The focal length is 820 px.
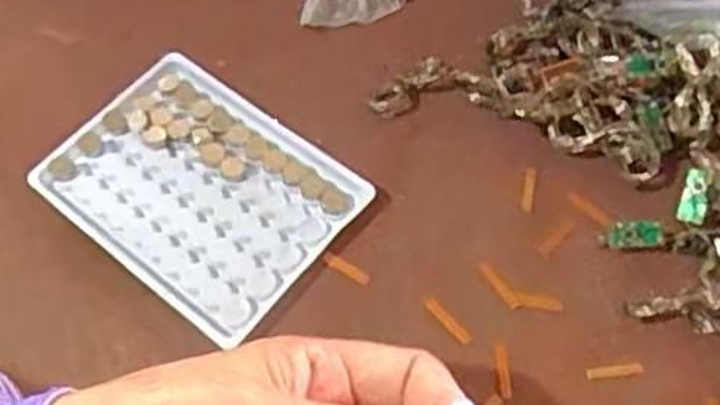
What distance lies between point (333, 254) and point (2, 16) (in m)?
0.23

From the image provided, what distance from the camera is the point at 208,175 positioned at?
0.37m

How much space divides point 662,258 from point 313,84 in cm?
17.8

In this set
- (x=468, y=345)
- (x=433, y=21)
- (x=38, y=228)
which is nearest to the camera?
(x=468, y=345)

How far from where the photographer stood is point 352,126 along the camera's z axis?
0.38m

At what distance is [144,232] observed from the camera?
0.36 meters

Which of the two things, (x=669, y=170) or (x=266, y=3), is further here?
(x=266, y=3)

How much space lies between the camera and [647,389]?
320 millimetres

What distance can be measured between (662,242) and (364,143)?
13.5 cm

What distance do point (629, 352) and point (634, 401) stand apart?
0.75 inches

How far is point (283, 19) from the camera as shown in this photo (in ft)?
1.40

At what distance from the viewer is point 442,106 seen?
0.39 metres

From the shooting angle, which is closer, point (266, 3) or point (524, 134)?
point (524, 134)

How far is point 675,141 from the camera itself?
0.37 meters

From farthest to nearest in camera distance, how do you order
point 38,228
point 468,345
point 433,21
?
1. point 433,21
2. point 38,228
3. point 468,345

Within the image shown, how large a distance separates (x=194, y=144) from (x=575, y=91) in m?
0.17

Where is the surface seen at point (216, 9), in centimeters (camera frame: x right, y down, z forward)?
(-7.6, -10.2, 43.3)

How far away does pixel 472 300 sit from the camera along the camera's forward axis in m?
0.34

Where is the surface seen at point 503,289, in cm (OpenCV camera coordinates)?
(6.0, 3.6, 34.2)

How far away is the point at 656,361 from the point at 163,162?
0.748 feet

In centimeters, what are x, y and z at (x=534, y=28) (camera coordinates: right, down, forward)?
(8.2, -8.1, 38.5)

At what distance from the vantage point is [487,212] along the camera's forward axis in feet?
1.19
